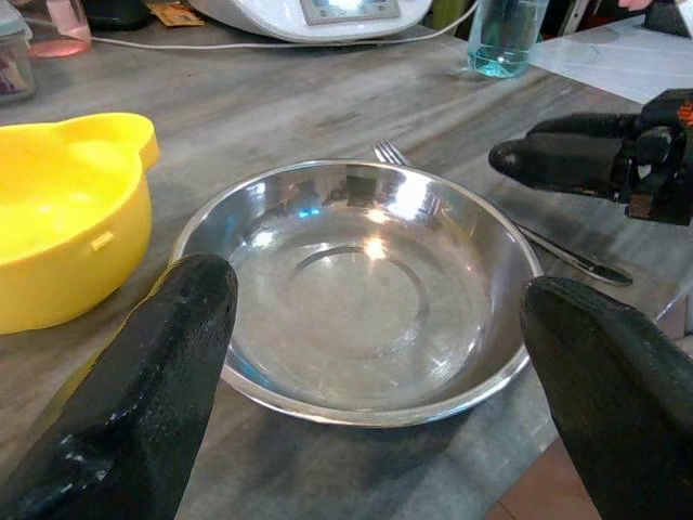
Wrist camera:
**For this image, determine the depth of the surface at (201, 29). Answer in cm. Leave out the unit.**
52

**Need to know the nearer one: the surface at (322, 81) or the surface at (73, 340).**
surface at (73, 340)

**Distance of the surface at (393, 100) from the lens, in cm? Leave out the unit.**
41

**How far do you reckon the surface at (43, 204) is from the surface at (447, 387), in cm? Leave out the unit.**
22

